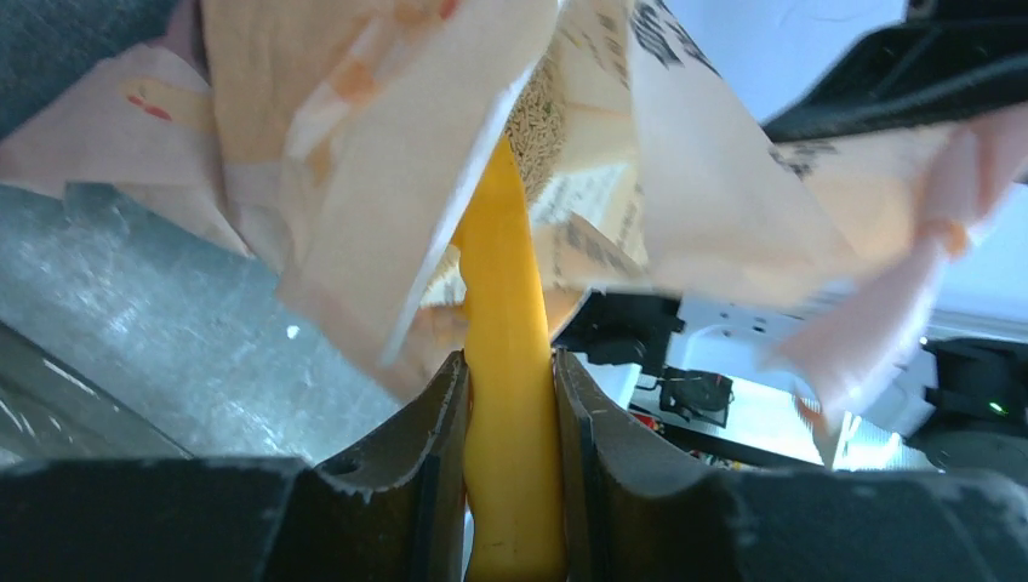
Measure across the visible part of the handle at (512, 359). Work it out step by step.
Physical size ≈ 2.0 cm
Opposite edges: (467, 362), (550, 357)
Size in pixels = √((550 − 467)² + (362 − 357)²) = 83 px
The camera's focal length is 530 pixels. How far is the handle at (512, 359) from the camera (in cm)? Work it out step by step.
Depth = focal length × physical size / size in pixels = 530 × 2.0 / 83 = 12.8 cm
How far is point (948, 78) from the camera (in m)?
0.190
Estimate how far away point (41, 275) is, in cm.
17.5
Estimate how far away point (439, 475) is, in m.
0.070
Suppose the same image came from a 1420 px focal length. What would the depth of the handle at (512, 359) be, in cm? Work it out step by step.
Depth = focal length × physical size / size in pixels = 1420 × 2.0 / 83 = 34.2 cm
